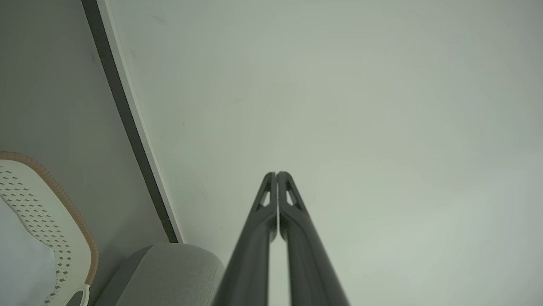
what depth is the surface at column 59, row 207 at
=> Around 33.8 centimeters.
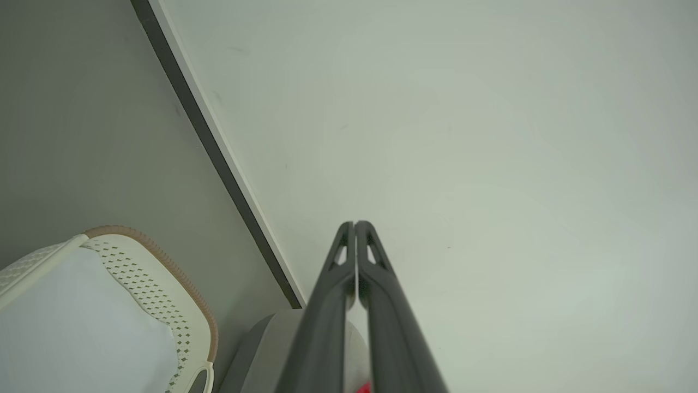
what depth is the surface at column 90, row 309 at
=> Around 36.0 centimeters.
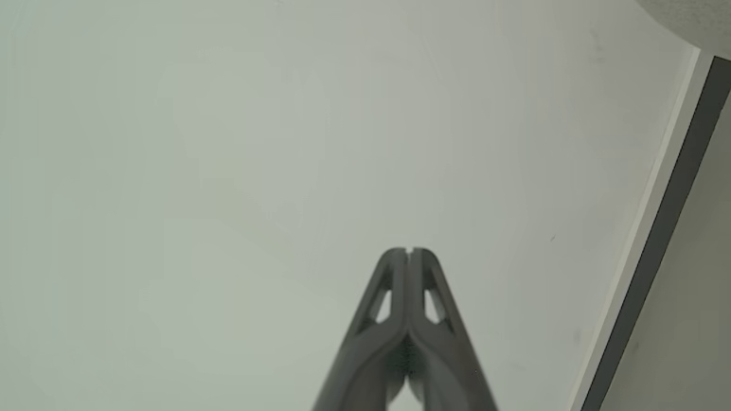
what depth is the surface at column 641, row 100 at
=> Around 60.3 centimeters.
